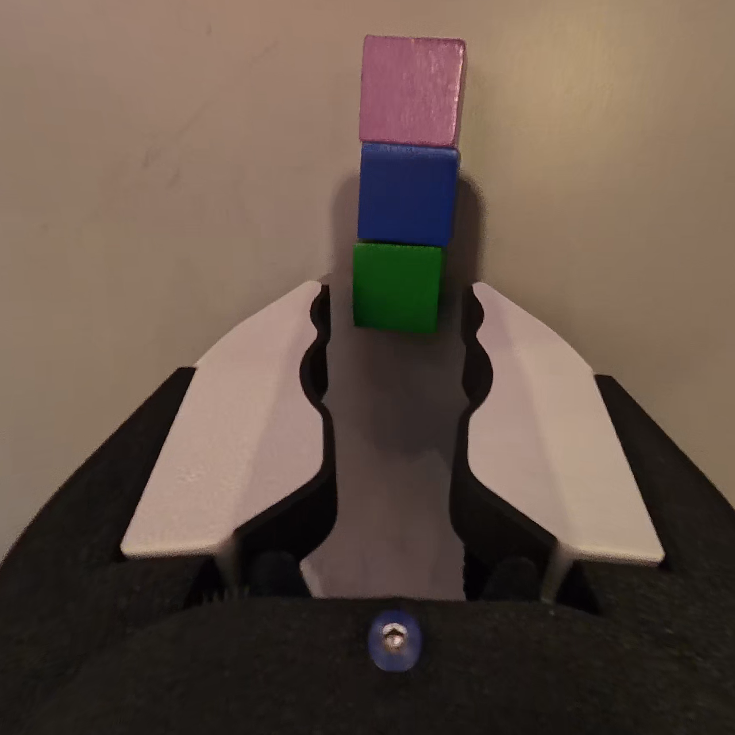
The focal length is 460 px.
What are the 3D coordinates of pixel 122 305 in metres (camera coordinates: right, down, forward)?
(-0.092, -0.025, 0.182)

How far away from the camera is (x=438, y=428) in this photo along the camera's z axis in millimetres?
173

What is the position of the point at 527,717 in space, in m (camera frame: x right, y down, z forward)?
(0.016, 0.033, 0.047)

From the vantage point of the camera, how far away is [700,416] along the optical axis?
0.484ft

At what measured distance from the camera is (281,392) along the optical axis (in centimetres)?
9.0

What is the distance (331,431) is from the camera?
8.2 cm

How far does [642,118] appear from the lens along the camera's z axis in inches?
4.58

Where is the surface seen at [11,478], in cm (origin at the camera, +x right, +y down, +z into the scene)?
(-16.3, 4.8, 23.5)

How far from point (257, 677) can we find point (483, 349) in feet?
0.227

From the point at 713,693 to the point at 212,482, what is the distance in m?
0.067

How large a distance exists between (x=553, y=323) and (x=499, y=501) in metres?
0.094

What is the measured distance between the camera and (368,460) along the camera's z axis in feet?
0.610

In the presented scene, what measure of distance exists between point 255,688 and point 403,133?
11.0cm

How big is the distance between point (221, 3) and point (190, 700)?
0.535 feet

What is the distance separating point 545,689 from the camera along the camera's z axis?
0.160ft

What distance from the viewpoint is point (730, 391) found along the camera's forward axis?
0.142m

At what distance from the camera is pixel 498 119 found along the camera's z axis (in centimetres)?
12.5
